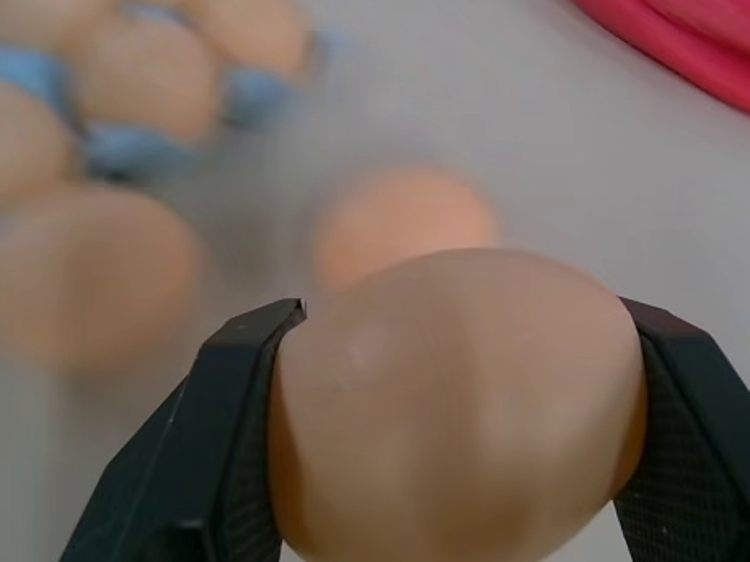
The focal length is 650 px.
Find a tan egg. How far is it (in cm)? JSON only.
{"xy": [458, 404], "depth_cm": 6.7}
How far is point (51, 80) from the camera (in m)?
0.201
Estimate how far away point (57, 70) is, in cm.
20.4
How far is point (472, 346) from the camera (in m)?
0.071
